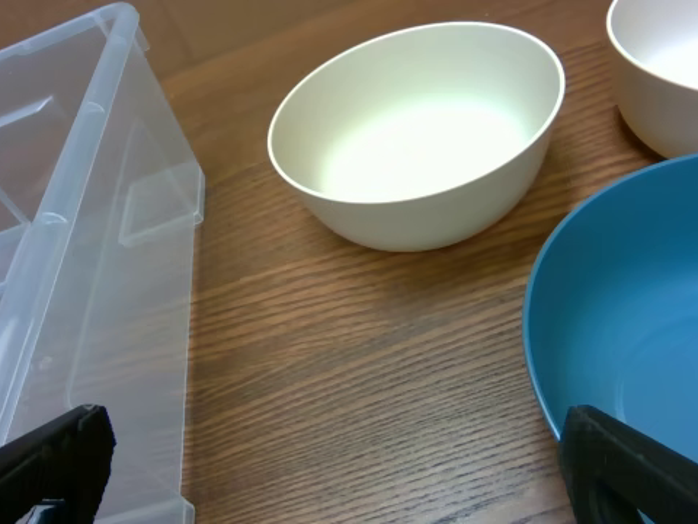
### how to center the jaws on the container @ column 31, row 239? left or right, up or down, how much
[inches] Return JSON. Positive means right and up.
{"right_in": -4, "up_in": 0}

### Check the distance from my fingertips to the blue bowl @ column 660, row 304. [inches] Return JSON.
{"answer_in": 8}

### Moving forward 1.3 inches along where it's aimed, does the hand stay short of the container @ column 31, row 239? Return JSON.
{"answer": true}

